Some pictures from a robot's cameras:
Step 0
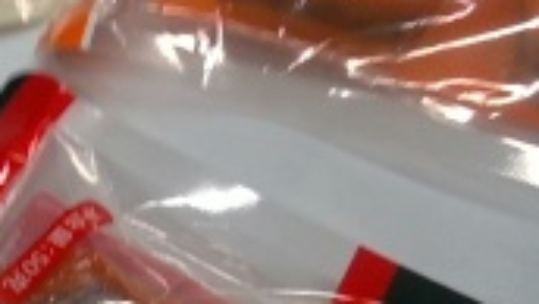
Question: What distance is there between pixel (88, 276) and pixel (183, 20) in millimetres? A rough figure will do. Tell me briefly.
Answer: Roughly 85 millimetres in a straight line.

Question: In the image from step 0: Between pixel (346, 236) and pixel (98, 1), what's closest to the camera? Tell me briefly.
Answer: Looks like pixel (346, 236).

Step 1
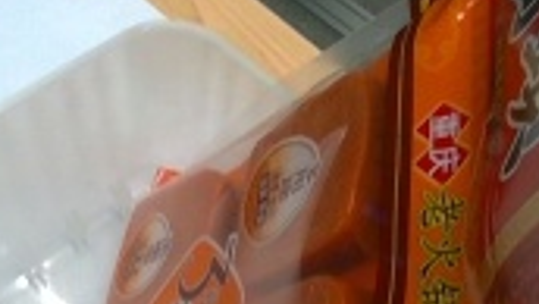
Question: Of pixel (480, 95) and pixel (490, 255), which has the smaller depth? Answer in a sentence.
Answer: Pixel (490, 255) is closer to the camera.

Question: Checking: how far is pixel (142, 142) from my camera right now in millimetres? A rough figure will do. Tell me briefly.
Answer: Approximately 300 millimetres.

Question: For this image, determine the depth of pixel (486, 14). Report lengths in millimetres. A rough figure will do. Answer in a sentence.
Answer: It's 187 millimetres away.

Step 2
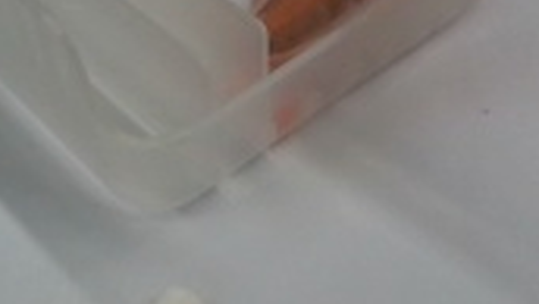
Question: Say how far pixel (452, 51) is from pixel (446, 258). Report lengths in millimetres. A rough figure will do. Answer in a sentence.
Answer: I'd say 112 millimetres.

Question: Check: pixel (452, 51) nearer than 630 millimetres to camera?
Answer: Yes.

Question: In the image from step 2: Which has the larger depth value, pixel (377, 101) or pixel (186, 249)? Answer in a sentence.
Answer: I think pixel (377, 101).

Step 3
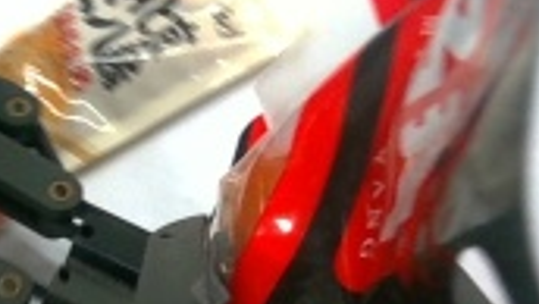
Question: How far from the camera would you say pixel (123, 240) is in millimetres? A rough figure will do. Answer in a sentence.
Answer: I'd estimate 158 millimetres.

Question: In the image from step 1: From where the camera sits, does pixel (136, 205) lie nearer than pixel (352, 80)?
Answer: No.

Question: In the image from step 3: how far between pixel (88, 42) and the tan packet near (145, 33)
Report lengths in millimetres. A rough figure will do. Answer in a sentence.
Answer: It comes to 21 millimetres.

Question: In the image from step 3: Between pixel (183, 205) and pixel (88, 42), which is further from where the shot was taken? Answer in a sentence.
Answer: Pixel (88, 42) is the more distant one.

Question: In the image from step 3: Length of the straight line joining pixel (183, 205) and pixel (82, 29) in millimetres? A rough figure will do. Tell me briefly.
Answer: About 80 millimetres.

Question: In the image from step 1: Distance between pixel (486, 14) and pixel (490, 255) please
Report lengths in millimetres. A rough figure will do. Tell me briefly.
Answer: Close to 72 millimetres.

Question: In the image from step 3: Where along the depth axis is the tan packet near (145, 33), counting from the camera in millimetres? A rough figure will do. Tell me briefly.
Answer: Close to 231 millimetres.

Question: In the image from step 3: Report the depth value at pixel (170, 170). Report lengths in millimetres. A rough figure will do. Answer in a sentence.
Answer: The depth is 210 millimetres.

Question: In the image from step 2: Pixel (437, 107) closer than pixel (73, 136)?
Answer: No.

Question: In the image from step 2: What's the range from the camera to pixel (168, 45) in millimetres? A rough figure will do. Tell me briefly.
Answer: Somewhere near 228 millimetres.

